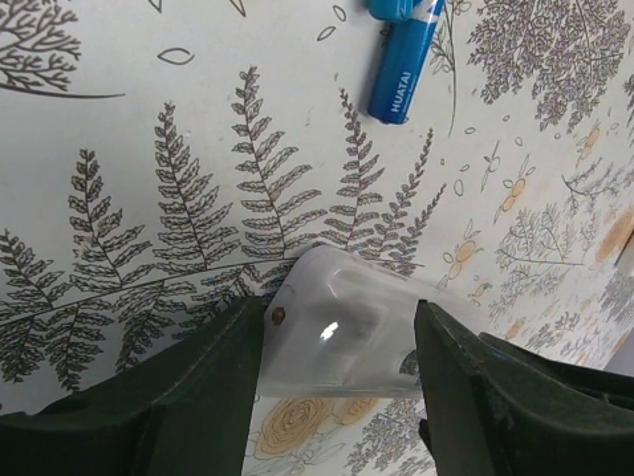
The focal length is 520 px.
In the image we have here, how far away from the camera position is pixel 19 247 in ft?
0.33

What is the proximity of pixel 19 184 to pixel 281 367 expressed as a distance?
0.09 meters

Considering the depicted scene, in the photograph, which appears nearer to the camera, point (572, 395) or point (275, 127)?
point (572, 395)

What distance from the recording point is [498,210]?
223 mm

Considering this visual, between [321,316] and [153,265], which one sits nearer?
[153,265]

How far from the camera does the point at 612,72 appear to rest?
22.6 centimetres

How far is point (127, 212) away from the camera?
111mm

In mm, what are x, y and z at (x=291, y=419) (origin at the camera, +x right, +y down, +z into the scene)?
(-10, 70, 200)

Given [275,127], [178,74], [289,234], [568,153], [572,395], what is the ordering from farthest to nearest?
[568,153] > [289,234] > [275,127] > [178,74] > [572,395]

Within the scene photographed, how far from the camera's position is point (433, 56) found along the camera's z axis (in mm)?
146

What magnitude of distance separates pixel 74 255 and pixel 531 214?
20.8 centimetres

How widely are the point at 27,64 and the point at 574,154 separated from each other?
234 millimetres

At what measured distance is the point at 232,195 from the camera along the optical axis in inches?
4.98

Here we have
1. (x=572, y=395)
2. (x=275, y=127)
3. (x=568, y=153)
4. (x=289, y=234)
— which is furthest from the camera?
(x=568, y=153)

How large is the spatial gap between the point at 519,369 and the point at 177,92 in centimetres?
8.4

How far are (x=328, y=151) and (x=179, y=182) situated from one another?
42 mm

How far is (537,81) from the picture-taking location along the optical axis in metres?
0.19

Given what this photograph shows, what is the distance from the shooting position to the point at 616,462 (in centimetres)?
4.5

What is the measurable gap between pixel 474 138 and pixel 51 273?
13.8cm

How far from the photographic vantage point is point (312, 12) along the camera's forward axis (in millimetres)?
114

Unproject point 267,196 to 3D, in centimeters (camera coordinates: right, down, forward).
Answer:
(-1.3, -1.0, 13.4)

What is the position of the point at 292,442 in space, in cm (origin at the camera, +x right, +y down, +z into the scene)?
(-1.0, 8.3, 21.1)

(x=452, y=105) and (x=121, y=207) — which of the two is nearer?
(x=121, y=207)
